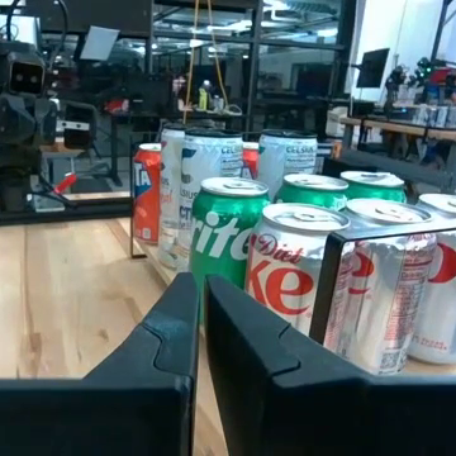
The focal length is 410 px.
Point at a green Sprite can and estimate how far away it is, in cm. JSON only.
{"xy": [229, 203], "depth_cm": 30.4}
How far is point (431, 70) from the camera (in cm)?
324.5
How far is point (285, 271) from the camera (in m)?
0.24
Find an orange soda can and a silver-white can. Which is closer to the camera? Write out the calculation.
Orange soda can: pixel (148, 156), depth ≈ 49.6 cm
Silver-white can: pixel (289, 147), depth ≈ 38.2 cm
Comparison: 38.2 < 49.6
Answer: silver-white can
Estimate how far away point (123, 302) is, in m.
0.46
